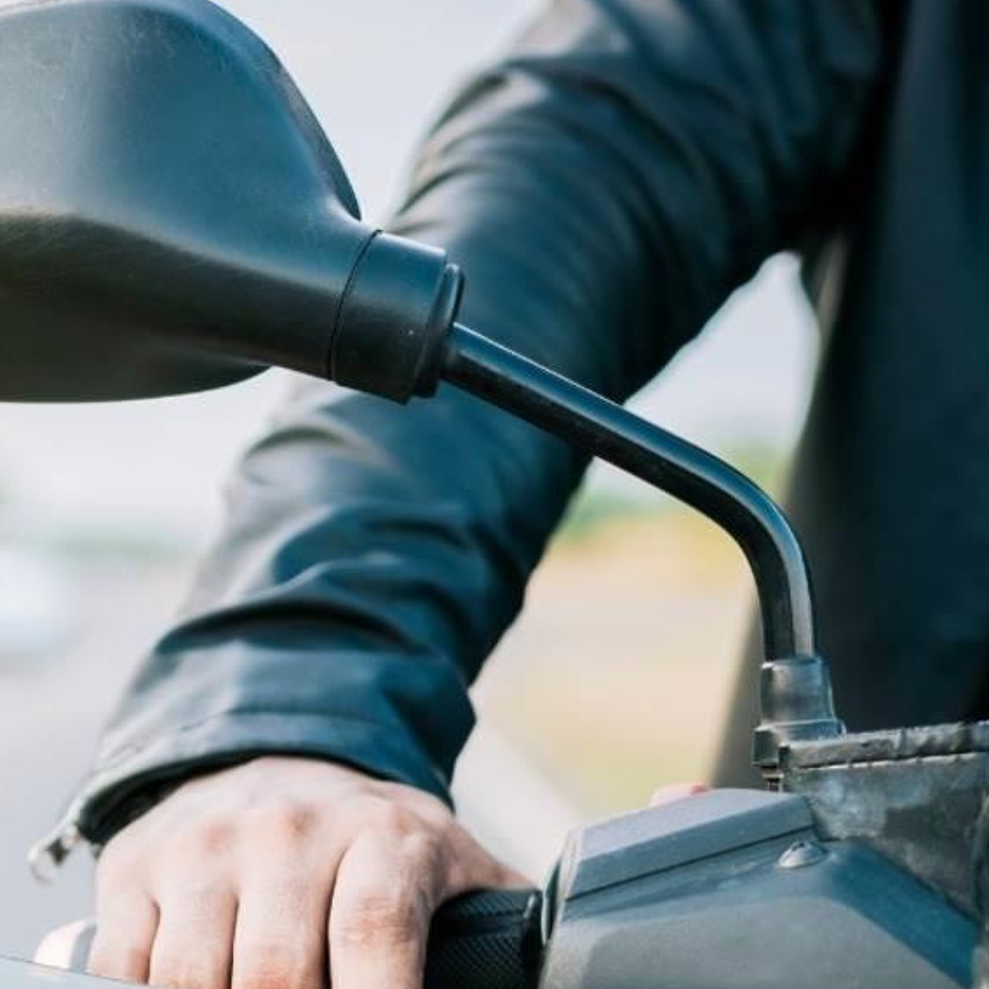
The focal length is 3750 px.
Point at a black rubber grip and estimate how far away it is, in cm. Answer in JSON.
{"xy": [481, 955], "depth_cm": 98.7}
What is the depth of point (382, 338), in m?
0.92
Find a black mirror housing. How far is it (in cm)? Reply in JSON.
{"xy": [79, 213], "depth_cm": 89.8}
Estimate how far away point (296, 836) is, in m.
1.00
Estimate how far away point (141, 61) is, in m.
0.90
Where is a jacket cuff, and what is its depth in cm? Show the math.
Pixel: (234, 746)
Edge pixels: (82, 787), (408, 737)
Span in pixels = sqrt((408 - 82)^2 + (787 - 737)^2) = 330 px
True span ≈ 9.3 cm
Distance = focal length * true span / span in pixels = 3750 * 9.3 / 330 = 105.7 cm
